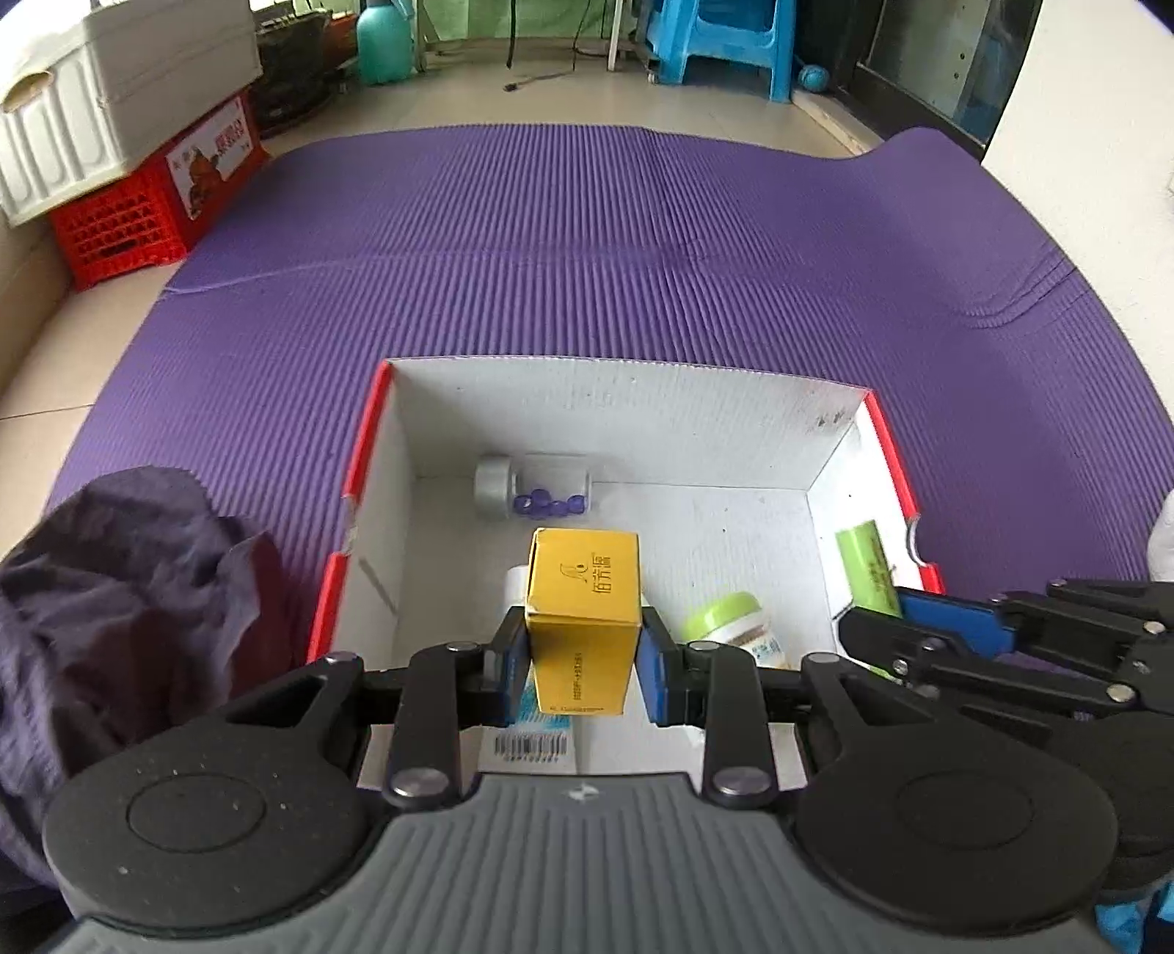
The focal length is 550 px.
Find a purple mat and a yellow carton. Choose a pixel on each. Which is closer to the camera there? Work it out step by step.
Purple mat: at (588, 257), depth ≈ 51.6 cm
Yellow carton: at (585, 621), depth ≈ 12.5 cm
Comparison: 12.5 < 51.6
Answer: yellow carton
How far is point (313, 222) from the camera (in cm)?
54.7
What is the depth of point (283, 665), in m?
0.267
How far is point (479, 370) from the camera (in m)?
0.279
